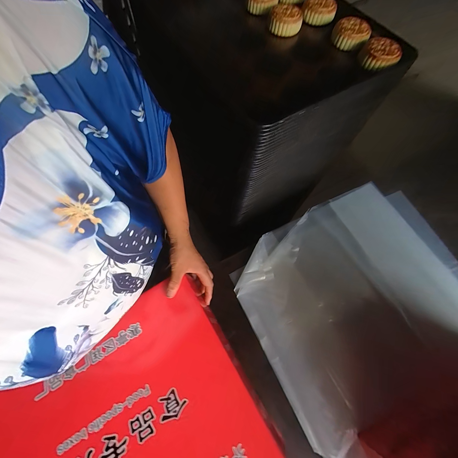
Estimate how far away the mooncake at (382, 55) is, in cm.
42.9
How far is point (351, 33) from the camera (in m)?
0.440
